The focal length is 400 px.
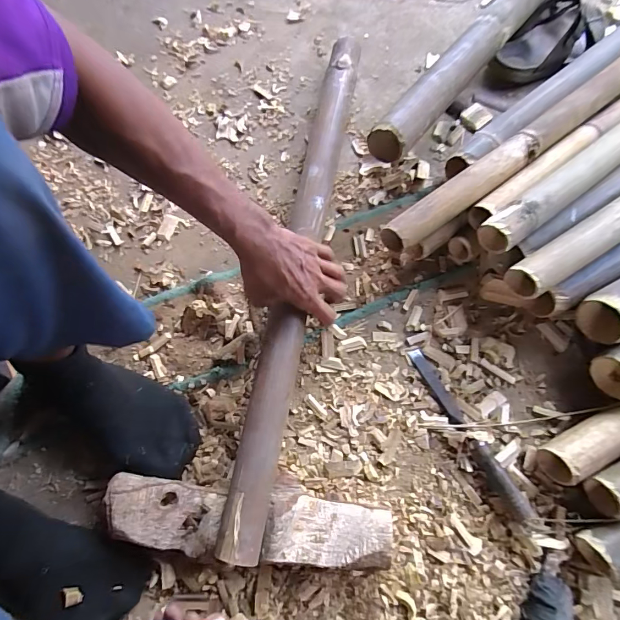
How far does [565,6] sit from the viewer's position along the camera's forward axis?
791mm

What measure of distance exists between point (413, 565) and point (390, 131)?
554mm

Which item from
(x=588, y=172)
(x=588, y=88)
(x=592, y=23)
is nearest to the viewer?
(x=588, y=172)

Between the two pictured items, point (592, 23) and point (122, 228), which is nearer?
point (122, 228)

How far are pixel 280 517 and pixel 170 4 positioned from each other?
895 millimetres

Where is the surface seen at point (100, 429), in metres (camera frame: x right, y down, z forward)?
(-0.255, 0.146, 0.467)

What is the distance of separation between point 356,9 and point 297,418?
774mm

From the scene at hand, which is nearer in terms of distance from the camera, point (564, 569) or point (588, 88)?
point (564, 569)

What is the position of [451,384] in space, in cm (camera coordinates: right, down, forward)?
(19.4, 10.5, 57.0)

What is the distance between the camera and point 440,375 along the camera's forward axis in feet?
1.886

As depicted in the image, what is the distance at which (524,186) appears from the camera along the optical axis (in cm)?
58.0

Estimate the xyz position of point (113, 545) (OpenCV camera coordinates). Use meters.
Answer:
(-0.235, 0.280, 0.454)

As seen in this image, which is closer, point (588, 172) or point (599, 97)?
point (588, 172)

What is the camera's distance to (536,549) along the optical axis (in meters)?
0.500

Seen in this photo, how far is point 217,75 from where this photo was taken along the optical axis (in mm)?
709

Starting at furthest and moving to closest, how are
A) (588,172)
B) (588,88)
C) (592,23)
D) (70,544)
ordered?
(592,23) > (588,88) > (588,172) > (70,544)

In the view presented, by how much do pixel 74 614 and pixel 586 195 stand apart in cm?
83.3

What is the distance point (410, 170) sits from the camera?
0.674 m

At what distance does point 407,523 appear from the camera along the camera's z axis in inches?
20.00

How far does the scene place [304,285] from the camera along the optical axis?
1.563ft

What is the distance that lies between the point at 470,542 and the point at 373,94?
71.7 cm

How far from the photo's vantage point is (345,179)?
672 millimetres

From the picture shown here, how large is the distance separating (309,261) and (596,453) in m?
0.415
